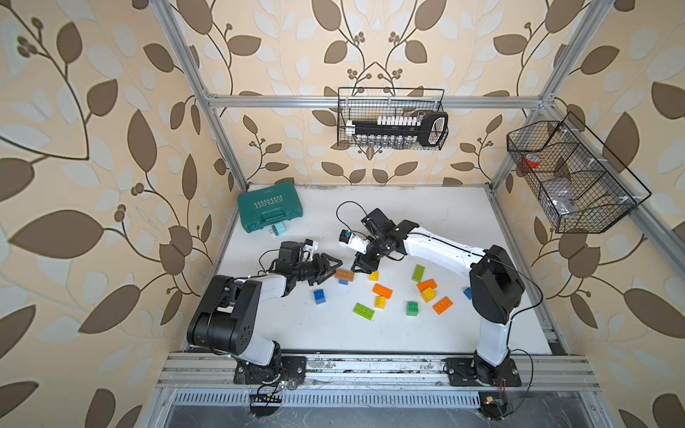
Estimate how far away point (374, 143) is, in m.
0.901
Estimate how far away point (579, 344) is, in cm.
81.5
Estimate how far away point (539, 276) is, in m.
0.976
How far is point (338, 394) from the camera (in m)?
0.721
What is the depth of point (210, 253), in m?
1.001
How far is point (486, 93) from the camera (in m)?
0.921
